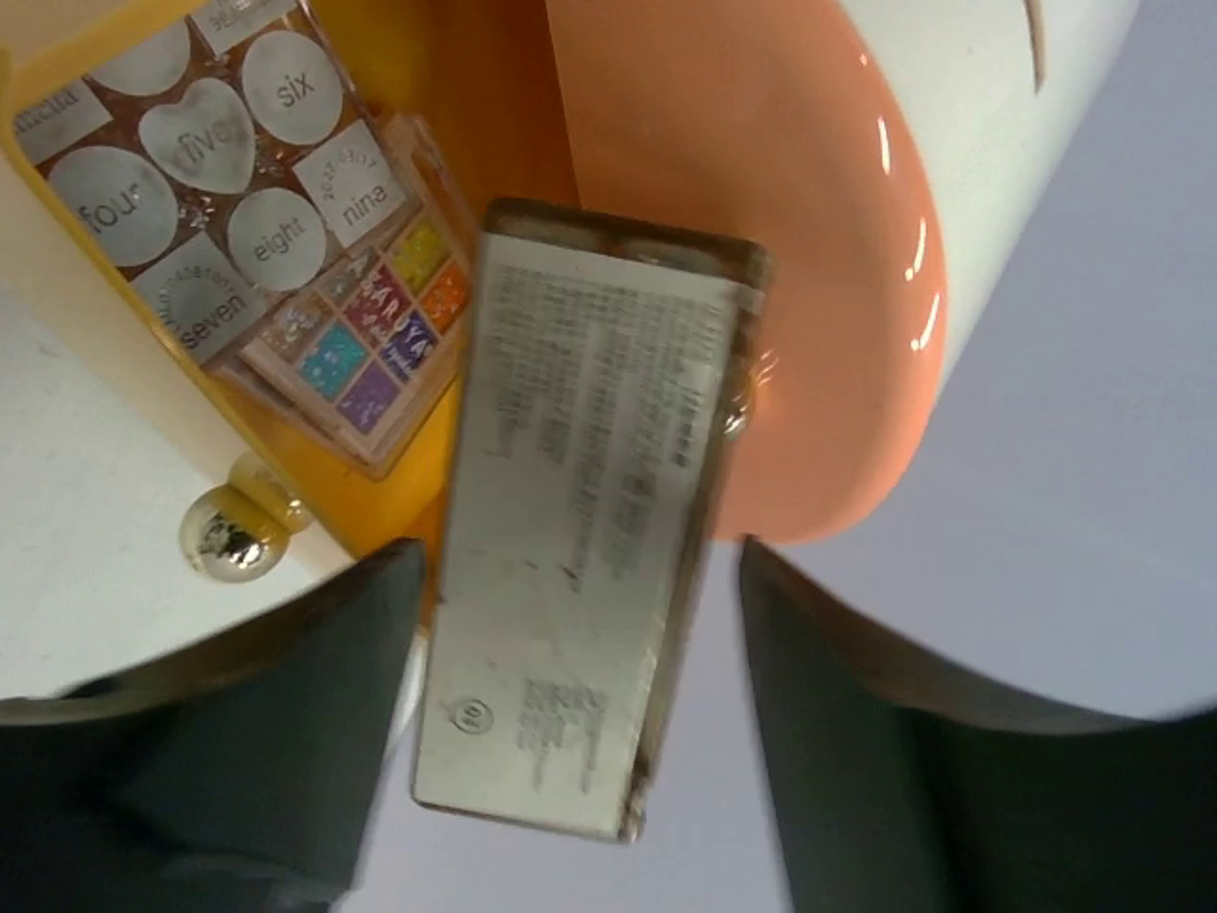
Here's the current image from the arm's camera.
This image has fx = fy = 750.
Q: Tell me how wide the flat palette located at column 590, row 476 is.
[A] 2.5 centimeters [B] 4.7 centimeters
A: [B]
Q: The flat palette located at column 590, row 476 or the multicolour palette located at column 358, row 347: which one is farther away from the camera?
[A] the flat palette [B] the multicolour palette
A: [B]
